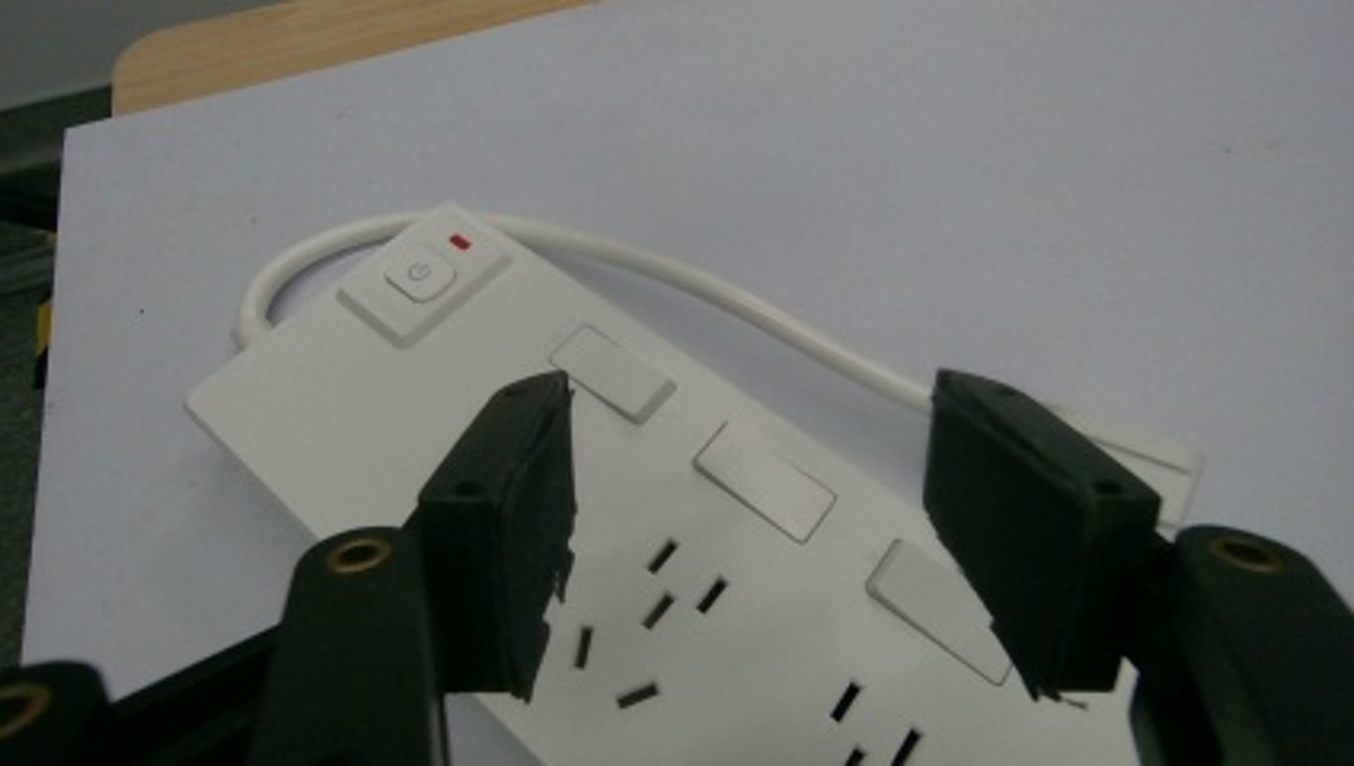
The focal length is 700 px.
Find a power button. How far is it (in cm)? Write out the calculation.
Position in the image: (419, 276)
Opposite edges: (400, 290), (439, 252)
Size in the image = √((439 - 400)² + (290 - 252)²) = 54 px
Actual size ≈ 1.4 cm
Depth = focal length · actual size / size in the image = 700 · 1.4 / 54 = 18.1 cm
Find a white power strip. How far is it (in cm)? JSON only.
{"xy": [774, 639], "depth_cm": 13.4}
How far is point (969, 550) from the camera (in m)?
0.092
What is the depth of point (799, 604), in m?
0.137
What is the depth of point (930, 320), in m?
0.204
